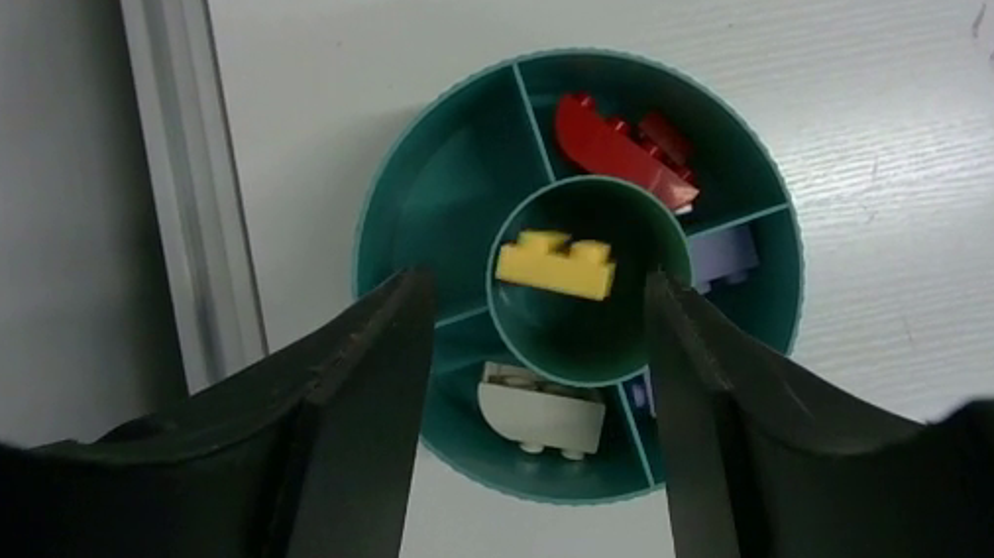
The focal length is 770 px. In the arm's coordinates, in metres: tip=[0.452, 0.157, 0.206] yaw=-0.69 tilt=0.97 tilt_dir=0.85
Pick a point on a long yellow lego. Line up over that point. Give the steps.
Long yellow lego: pixel (539, 260)
Where the gripper would land: (535, 282)
Error right in the image ≈ 0.001 m
Error up in the image ≈ 0.006 m
Image right, in the arm's axes = (cos(yaw), sin(yaw)) = (cos(-0.69), sin(-0.69)) = (0.771, -0.637)
Image up, in the arm's axes = (-sin(yaw), cos(yaw)) = (0.637, 0.771)
Move = error right × image right + error up × image up = 0.001 × (0.771, -0.637) + 0.006 × (0.637, 0.771) = (0.005, 0.004) m
New position = tip + move = (0.452, 0.157) + (0.005, 0.004) = (0.457, 0.161) m
Length of the move = √(0.005² + 0.004²) = 0.006 m
Lined up before moving (within 0.02 m)? 0.006 < 0.02, so yes
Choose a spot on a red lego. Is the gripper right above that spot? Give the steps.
Red lego: pixel (600, 144)
Where the gripper would land: (535, 282)
Error right in the image ≈ 0.025 m
Error up in the image ≈ 0.050 m
Image right, in the arm's axes = (cos(yaw), sin(yaw)) = (cos(-0.69), sin(-0.69)) = (0.771, -0.637)
Image up, in the arm's axes = (-sin(yaw), cos(yaw)) = (0.637, 0.771)
Move = error right × image right + error up × image up = 0.025 × (0.771, -0.637) + 0.050 × (0.637, 0.771) = (0.051, 0.023) m
New position = tip + move = (0.452, 0.157) + (0.051, 0.023) = (0.503, 0.180) m
Length of the move = √(0.051² + 0.023²) = 0.056 m
Lined up (within 0.02 m)? 0.056 ≥ 0.02, so no
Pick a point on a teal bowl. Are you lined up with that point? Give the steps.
Teal bowl: pixel (478, 173)
Where the gripper would land: (535, 282)
Error right in the image ≈ -0.023 m
Error up in the image ≈ 0.043 m
Image right, in the arm's axes = (cos(yaw), sin(yaw)) = (cos(-0.69), sin(-0.69)) = (0.771, -0.637)
Image up, in the arm's axes = (-sin(yaw), cos(yaw)) = (0.637, 0.771)
Move = error right × image right + error up × image up = -0.023 × (0.771, -0.637) + 0.043 × (0.637, 0.771) = (0.010, 0.048) m
New position = tip + move = (0.452, 0.157) + (0.010, 0.048) = (0.462, 0.205) m
Length of the move = √(0.010² + 0.048²) = 0.049 m
Lined up (within 0.02 m)? 0.049 ≥ 0.02, so no
